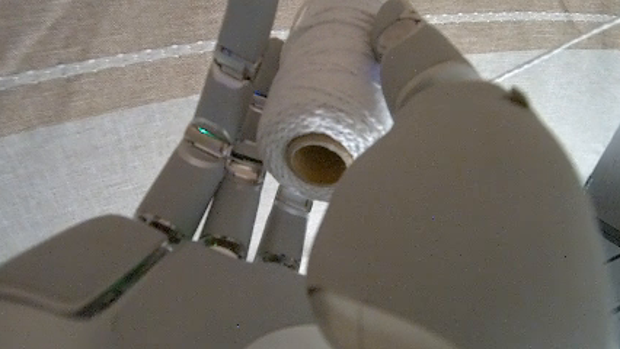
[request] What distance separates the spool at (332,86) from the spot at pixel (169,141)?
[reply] ~35.4 cm
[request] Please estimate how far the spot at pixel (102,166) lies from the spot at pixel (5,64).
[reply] ~12.7 cm
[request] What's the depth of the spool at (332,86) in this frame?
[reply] ~10.5 cm
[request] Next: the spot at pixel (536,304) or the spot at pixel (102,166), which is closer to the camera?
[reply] The spot at pixel (536,304)
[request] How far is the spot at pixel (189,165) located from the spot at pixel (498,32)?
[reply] ~59.9 cm
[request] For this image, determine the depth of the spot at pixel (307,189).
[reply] ~12.3 cm
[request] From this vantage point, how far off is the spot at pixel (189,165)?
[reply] ~10.4 cm
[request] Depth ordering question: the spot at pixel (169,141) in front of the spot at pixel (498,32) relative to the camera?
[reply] Yes
